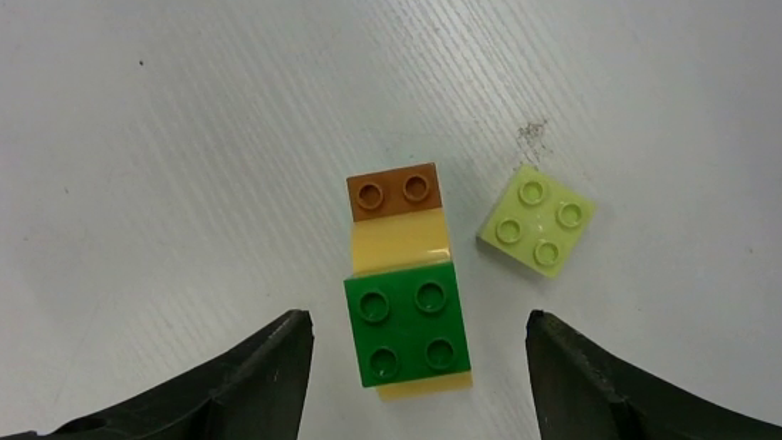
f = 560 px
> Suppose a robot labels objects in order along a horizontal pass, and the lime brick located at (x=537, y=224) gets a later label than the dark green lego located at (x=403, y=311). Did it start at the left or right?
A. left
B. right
A.
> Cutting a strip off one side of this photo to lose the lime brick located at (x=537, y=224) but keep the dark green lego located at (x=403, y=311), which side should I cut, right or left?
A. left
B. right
B.
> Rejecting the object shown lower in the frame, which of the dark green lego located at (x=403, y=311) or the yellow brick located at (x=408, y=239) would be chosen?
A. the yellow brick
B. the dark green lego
A.
